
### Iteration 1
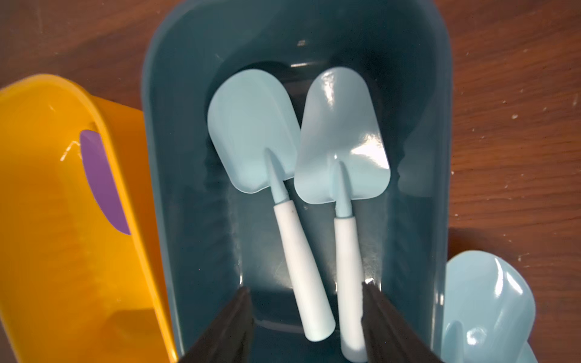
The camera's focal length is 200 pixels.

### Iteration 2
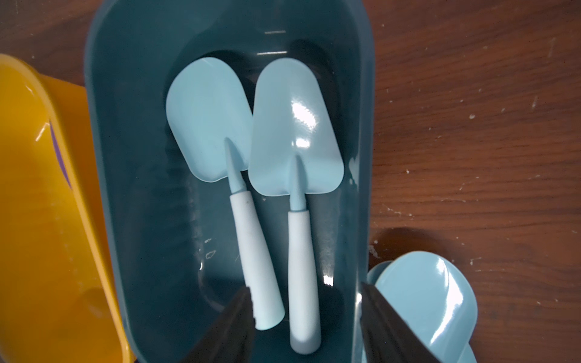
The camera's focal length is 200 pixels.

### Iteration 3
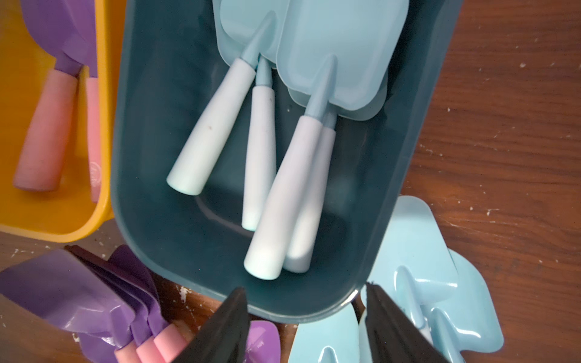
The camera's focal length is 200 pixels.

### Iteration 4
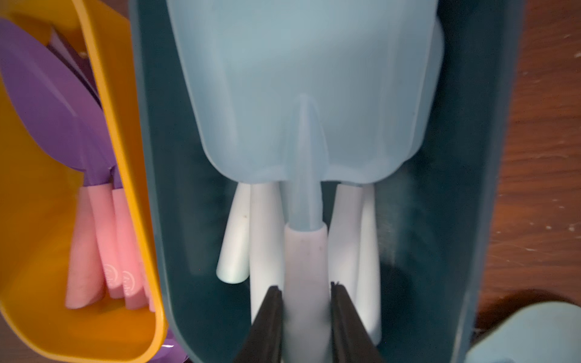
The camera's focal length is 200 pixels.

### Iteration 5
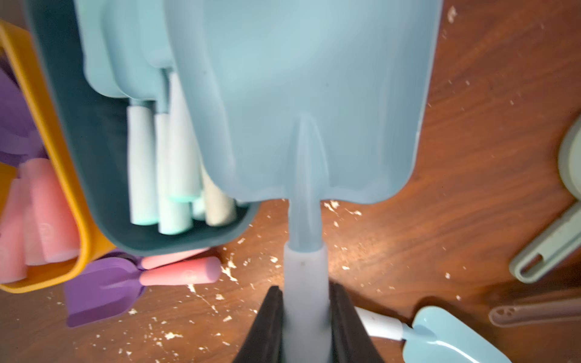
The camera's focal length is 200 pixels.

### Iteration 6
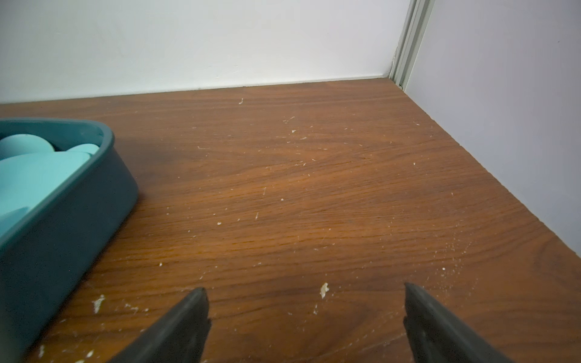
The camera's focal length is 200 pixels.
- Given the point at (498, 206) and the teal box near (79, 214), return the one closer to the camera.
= teal box near (79, 214)
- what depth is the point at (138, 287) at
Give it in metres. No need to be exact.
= 0.17
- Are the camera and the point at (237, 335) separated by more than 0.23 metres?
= Nope
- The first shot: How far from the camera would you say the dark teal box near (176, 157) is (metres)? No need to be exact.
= 0.14
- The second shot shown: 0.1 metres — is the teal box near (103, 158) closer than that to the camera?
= Nope
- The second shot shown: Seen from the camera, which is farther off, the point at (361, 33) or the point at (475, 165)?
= point at (475, 165)
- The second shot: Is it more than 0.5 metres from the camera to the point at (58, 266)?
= Nope
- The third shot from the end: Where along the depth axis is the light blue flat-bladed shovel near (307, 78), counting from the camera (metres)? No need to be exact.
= 0.08
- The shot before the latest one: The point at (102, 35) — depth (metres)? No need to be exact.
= 0.18
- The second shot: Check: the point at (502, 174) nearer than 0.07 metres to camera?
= Nope
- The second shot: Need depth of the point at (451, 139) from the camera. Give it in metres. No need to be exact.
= 0.15
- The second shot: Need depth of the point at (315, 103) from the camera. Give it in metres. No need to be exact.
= 0.14
